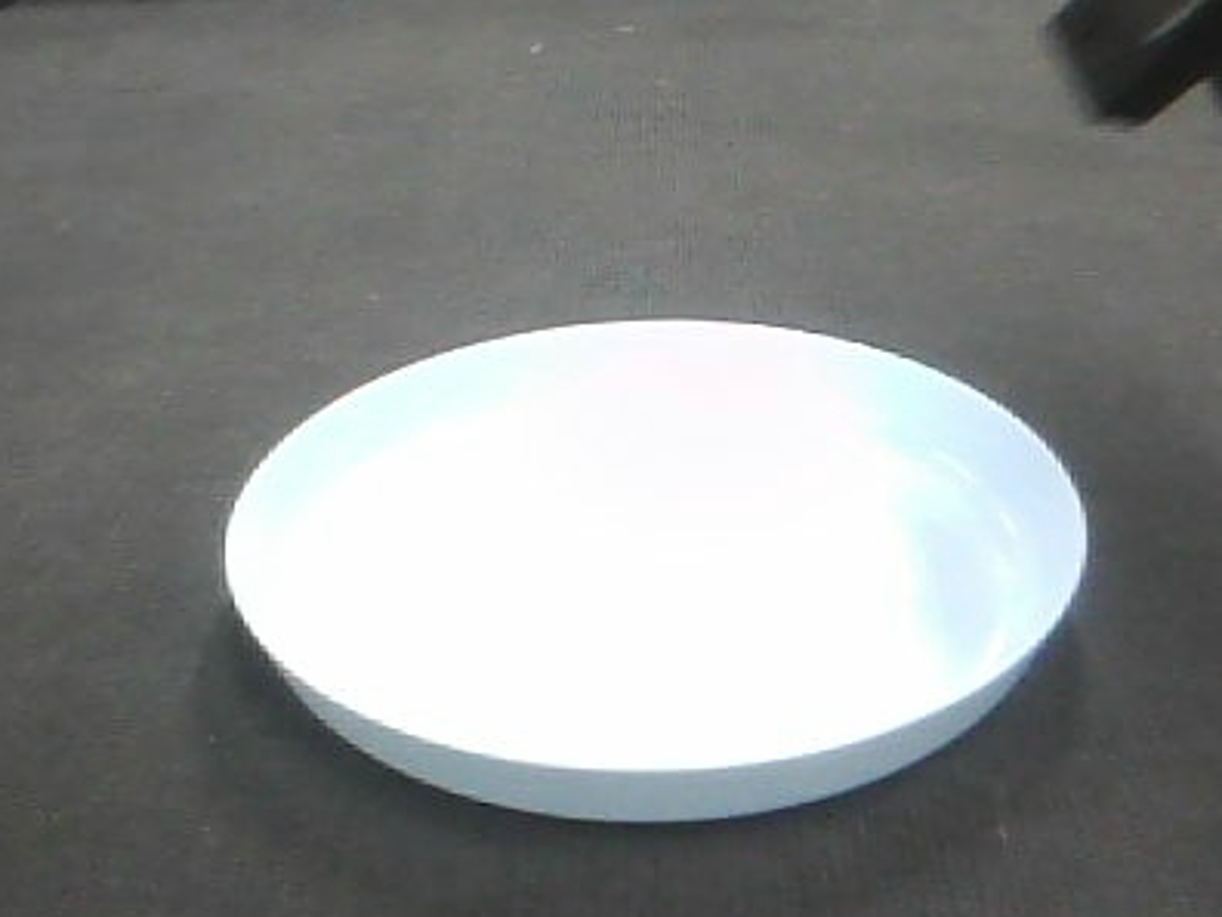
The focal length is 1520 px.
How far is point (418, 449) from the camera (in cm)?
38.9
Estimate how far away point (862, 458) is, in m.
0.38
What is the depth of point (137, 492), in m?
0.39
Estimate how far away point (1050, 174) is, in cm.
61.0
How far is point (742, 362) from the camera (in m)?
0.42
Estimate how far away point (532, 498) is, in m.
0.37
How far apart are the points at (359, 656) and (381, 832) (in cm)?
5.1
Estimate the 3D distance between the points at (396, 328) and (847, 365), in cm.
15.3
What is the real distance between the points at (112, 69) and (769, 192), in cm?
40.0
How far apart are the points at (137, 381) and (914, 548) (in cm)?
23.7
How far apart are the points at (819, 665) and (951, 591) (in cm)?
4.1
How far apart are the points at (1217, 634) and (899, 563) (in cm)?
6.8
